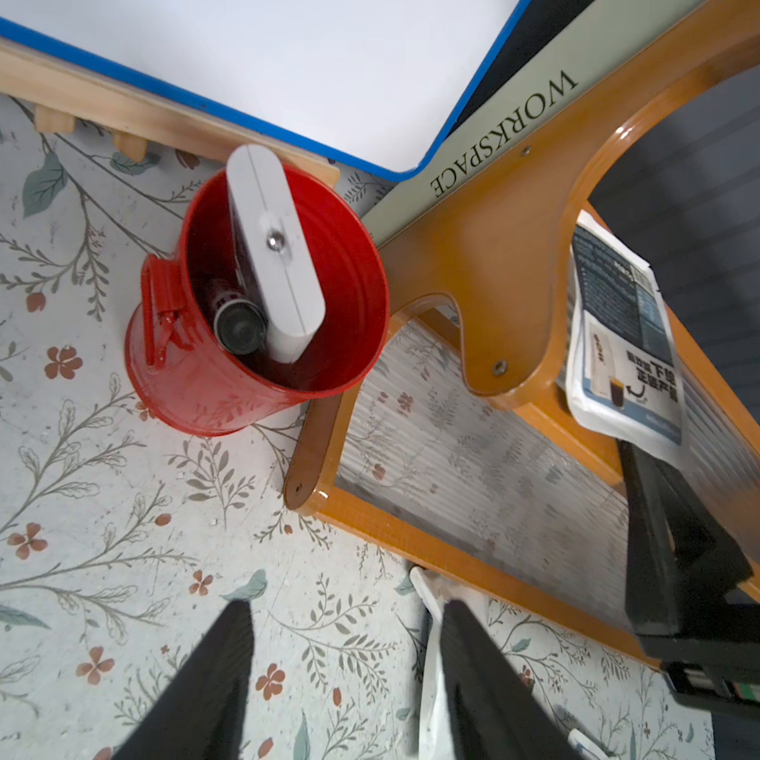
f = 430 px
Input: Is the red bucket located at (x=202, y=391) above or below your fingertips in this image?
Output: above
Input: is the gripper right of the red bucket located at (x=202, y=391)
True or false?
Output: true
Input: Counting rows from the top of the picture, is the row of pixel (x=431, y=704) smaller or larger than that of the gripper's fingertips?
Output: larger
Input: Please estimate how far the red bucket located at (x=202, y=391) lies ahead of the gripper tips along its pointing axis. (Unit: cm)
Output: about 10.0 cm
